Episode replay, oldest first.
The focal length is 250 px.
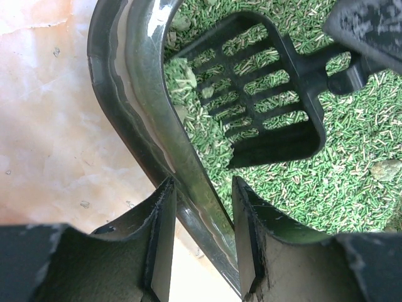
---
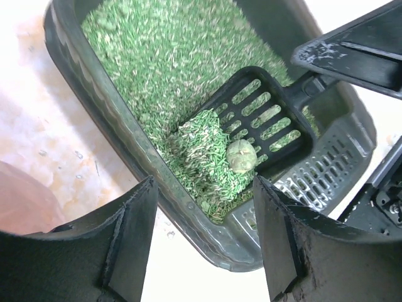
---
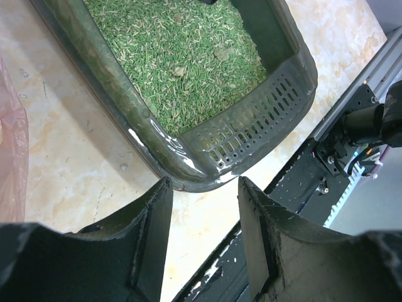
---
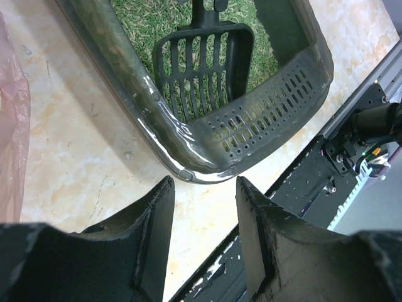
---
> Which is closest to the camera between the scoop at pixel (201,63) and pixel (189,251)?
The scoop at pixel (201,63).
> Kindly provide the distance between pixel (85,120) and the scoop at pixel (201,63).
About 13.9 cm.
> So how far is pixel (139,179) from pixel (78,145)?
About 7.6 cm.
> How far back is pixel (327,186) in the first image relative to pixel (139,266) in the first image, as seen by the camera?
About 15.0 cm.
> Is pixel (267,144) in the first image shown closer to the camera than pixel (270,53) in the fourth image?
Yes.
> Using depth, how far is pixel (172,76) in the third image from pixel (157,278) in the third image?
About 23.7 cm.
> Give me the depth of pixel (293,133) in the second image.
About 22.5 cm.
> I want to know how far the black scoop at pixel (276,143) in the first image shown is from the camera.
About 18.0 cm.
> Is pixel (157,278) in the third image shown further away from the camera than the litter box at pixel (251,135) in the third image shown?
No.
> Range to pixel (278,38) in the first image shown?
About 13.1 cm.
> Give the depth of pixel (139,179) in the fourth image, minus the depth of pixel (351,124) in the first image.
7.2 cm.
